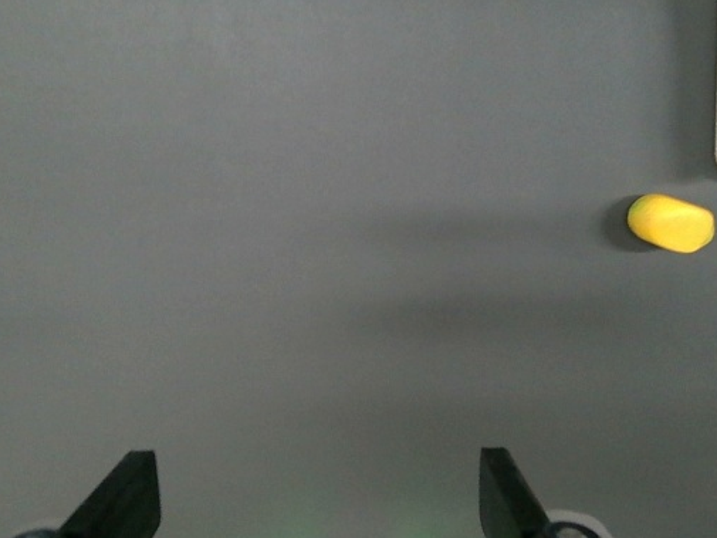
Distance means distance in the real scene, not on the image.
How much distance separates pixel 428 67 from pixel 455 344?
294 millimetres

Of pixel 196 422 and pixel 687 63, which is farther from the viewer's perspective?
pixel 196 422

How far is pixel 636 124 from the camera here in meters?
0.544

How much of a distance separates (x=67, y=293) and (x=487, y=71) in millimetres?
498

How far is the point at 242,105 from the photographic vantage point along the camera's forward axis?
54.0 centimetres

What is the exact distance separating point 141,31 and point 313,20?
16.3 centimetres

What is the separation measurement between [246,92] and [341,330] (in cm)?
26.7

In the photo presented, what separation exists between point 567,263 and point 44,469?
66.4 centimetres

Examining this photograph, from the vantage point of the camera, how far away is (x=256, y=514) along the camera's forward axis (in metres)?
0.687

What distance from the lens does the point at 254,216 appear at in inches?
22.58

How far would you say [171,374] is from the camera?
629mm

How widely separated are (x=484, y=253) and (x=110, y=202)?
0.396m

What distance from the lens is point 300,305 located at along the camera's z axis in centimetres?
60.5

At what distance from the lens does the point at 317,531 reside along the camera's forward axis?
0.696m

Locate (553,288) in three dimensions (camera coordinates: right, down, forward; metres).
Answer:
(0.210, 0.022, 0.596)

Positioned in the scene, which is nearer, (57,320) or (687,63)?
(687,63)

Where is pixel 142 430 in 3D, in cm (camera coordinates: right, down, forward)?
(-25.8, 19.4, 65.2)

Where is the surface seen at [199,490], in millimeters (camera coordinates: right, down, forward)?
(-198, 275, 677)

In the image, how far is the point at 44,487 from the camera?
677 mm

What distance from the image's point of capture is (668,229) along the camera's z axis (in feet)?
1.741

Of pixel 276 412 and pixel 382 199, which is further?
pixel 276 412
